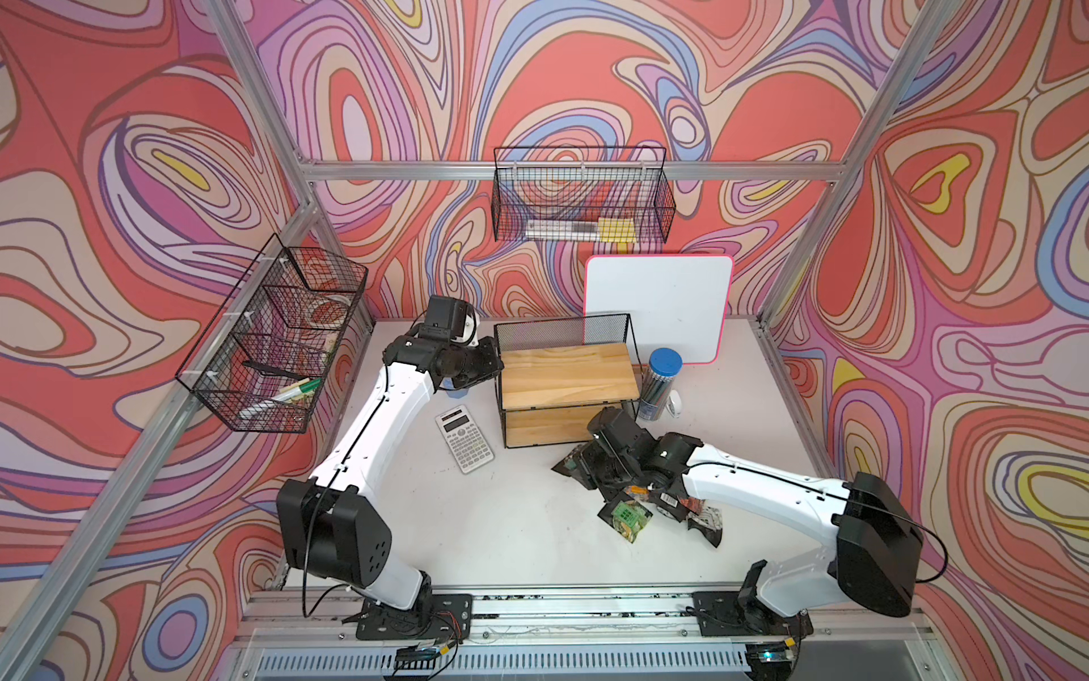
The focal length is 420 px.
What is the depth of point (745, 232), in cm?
105.3
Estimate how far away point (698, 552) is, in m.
0.829
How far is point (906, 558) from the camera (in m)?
0.444
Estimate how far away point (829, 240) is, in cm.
99.2
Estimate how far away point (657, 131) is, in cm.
87.7
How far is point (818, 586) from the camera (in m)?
0.525
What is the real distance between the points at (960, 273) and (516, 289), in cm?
91.6
